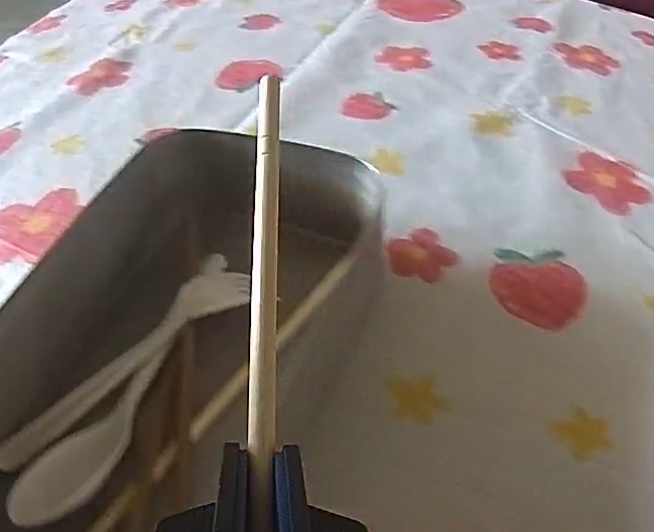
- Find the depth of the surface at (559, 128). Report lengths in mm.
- 385mm.
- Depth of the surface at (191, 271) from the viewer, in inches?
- 11.9in.
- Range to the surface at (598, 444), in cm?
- 22.9cm.
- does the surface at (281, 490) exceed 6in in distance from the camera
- No.
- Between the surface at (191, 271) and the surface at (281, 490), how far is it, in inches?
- 8.3in.
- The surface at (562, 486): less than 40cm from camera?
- Yes.
